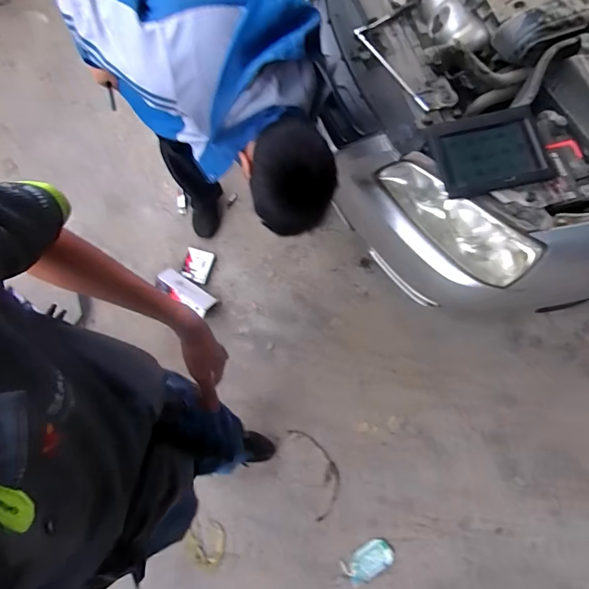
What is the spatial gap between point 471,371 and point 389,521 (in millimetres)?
634

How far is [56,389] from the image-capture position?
28.8 cm

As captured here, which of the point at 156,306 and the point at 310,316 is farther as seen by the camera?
the point at 310,316

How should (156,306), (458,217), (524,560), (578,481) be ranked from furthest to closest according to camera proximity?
(578,481) > (524,560) > (458,217) > (156,306)

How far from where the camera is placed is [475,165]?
1.007 metres

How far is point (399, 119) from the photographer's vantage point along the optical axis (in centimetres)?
114.0

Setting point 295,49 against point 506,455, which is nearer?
point 295,49

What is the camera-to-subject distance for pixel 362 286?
1640 millimetres

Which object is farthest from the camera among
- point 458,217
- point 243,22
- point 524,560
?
point 524,560

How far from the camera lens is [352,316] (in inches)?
63.02

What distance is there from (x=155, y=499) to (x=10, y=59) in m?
2.125

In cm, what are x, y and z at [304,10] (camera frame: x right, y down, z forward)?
(2.1, -57.7, 82.9)

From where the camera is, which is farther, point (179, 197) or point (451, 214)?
point (179, 197)

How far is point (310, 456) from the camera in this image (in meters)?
1.435

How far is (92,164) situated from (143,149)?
0.751ft

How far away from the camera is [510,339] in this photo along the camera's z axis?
1.648 m

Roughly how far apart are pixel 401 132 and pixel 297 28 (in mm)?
446

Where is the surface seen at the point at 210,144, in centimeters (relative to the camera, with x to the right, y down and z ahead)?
(-19.3, -34.3, 93.3)

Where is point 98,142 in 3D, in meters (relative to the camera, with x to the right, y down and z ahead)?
(-0.828, -0.642, 1.724)

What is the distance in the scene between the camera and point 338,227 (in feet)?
5.528

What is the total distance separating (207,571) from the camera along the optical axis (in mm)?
1334

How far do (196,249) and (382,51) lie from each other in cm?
91.6

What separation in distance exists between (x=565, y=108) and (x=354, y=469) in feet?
4.184
